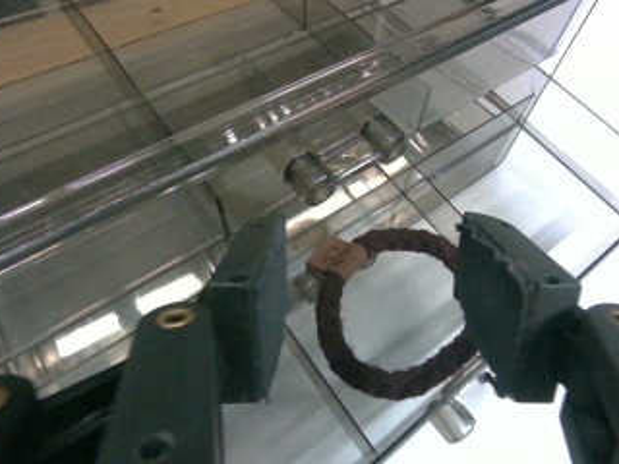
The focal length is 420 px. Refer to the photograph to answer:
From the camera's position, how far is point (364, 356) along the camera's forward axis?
6.80 inches

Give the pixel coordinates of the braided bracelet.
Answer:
(389,314)

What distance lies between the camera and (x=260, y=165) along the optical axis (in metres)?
0.102

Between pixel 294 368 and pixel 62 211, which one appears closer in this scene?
pixel 62 211

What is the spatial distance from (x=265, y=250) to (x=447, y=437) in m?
0.077

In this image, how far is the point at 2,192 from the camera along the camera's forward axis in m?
0.210

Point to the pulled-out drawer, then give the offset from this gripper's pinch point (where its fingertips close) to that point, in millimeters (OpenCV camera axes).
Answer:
(542,165), offset (114, -45, 114)

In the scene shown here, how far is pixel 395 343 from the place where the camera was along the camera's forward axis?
0.576ft

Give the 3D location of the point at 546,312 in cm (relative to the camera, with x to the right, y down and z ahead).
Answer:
(4.2, 1.4, 7.1)

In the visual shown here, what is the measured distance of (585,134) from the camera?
0.240 m

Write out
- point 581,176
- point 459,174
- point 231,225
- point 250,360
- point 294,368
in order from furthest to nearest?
point 581,176
point 459,174
point 294,368
point 231,225
point 250,360

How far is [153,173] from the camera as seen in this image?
88mm

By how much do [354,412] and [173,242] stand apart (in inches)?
4.33

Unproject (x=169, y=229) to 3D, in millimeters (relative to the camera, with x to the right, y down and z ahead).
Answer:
(-65, -1, 201)

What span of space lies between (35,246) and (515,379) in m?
0.092

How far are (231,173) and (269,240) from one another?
0.75 inches

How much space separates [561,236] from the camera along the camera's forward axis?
0.203m

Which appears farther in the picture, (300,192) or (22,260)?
(300,192)

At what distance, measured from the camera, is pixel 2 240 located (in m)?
0.079
